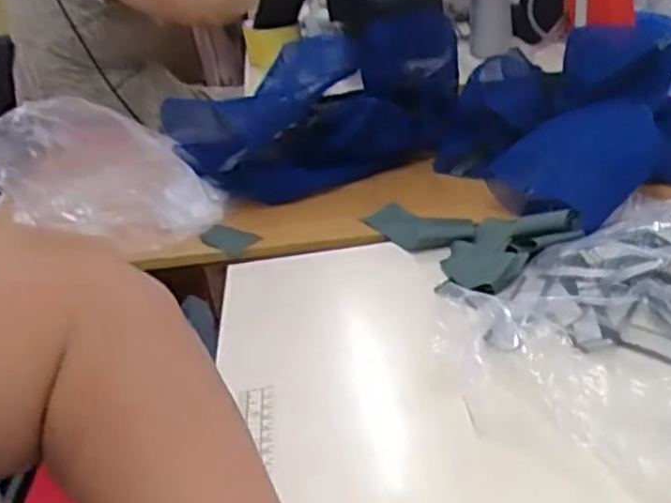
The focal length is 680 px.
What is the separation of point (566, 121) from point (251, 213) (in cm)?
31.8

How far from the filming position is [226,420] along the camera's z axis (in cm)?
30.7

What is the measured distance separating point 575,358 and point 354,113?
16.57 inches

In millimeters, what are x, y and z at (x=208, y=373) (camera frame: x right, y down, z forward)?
(-53, 55, 318)

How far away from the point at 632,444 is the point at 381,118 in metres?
0.489

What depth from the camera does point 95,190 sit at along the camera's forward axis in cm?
67.8

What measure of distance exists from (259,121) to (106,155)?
17.6 centimetres

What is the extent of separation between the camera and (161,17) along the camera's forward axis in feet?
4.432

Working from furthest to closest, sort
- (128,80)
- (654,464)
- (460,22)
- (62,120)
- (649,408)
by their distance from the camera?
1. (128,80)
2. (460,22)
3. (62,120)
4. (649,408)
5. (654,464)

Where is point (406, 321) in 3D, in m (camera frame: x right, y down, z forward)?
(0.054, 0.052, 0.507)

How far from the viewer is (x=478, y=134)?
739 millimetres

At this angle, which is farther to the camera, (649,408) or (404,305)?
(404,305)

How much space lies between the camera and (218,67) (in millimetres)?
1437

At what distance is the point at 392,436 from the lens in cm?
42.0

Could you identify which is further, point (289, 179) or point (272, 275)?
point (289, 179)

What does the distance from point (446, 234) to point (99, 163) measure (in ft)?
1.022

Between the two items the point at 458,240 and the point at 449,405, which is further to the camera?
the point at 458,240

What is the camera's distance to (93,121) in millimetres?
688

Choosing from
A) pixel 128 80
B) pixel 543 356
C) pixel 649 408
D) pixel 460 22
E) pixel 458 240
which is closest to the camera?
pixel 649 408

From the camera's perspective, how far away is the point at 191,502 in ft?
0.893

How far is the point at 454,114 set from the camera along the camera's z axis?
2.481 feet

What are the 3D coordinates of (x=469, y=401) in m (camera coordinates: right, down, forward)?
(0.084, 0.094, 0.414)

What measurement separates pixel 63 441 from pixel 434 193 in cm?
51.7
